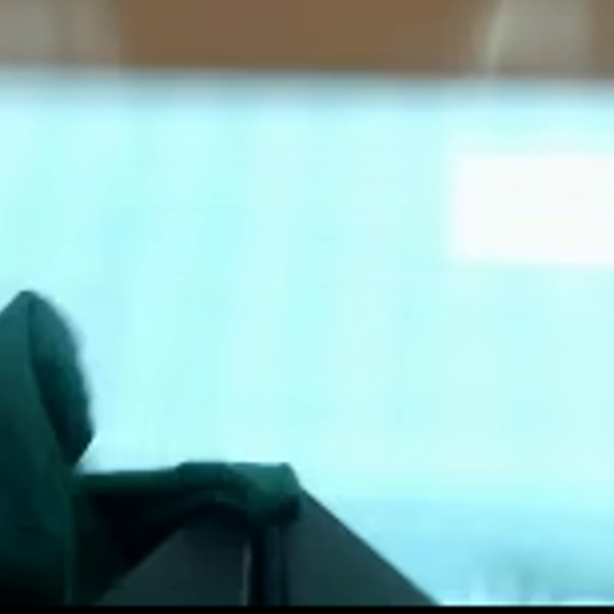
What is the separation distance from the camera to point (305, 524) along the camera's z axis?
0.533ft

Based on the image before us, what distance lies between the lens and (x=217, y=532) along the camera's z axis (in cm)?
15.7

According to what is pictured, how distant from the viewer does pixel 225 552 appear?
0.488 ft

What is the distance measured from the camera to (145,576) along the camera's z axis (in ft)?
0.451
